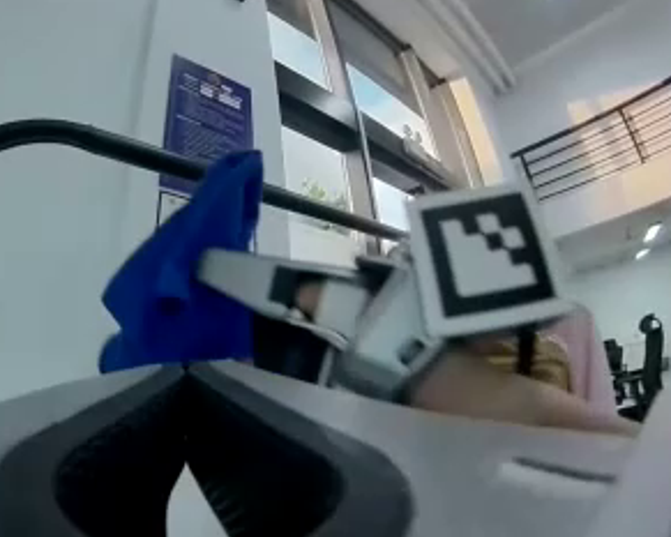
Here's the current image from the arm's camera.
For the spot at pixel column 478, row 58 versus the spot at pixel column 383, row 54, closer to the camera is the spot at pixel column 383, row 54.
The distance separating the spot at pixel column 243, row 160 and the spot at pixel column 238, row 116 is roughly 870 mm.
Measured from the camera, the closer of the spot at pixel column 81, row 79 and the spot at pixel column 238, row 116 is the spot at pixel column 81, row 79.
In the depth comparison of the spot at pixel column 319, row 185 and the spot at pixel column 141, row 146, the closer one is the spot at pixel column 141, row 146.
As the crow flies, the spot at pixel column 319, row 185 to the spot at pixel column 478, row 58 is 4162 mm.
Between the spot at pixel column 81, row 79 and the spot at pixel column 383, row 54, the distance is 3643 mm.
